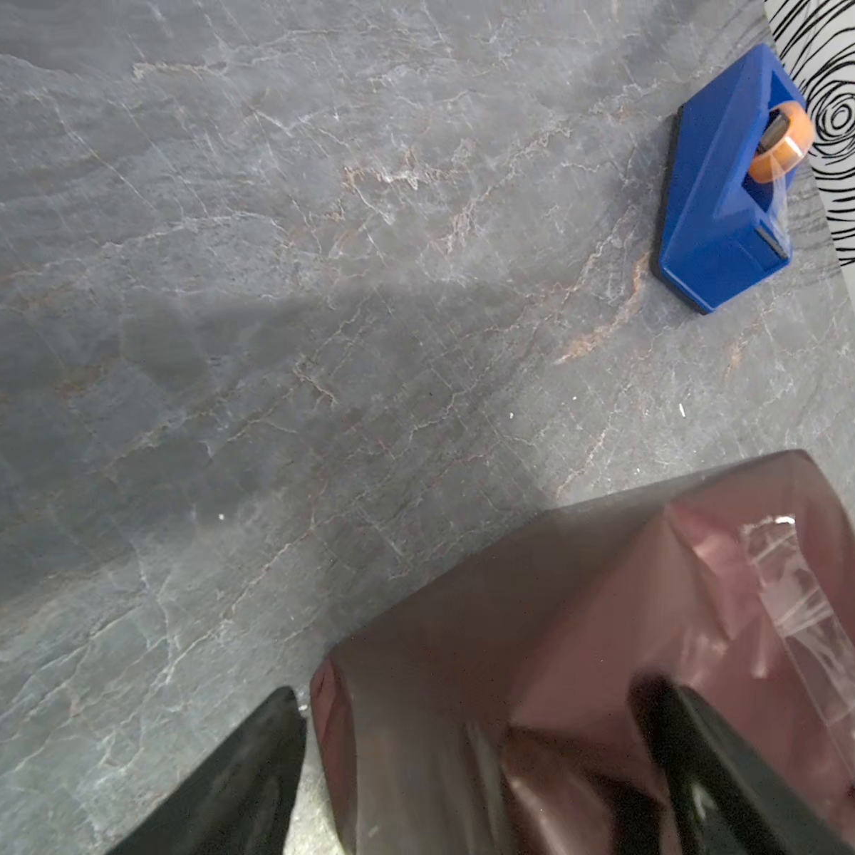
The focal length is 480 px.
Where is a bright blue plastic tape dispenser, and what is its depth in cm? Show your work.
Position in the image: (722, 193)
Endpoints: (670, 168), (789, 187)
Size in the image = sqrt((789 - 670)^2 + (187 - 168)^2) = 121 px
Physical size: about 7.8 cm
Distance from the camera = focal length * physical size / size in the image = 480 * 7.8 / 121 = 30.9 cm
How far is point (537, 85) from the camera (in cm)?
29.3
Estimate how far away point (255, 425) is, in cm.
18.2
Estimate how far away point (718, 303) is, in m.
0.337
